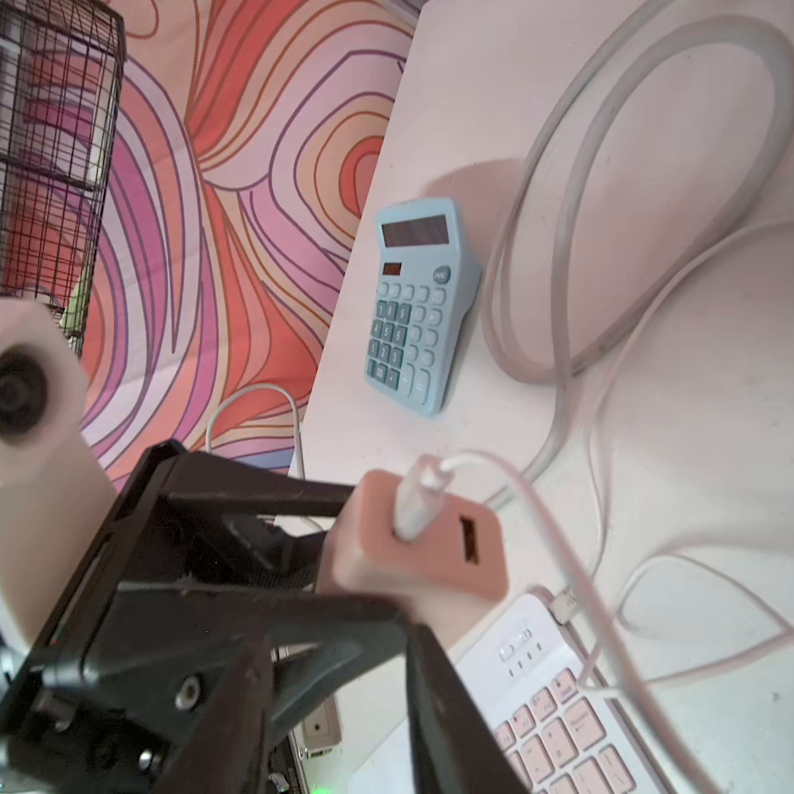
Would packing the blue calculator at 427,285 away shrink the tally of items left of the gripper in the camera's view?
no

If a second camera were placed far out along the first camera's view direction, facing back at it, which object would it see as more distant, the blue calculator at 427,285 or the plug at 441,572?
the plug

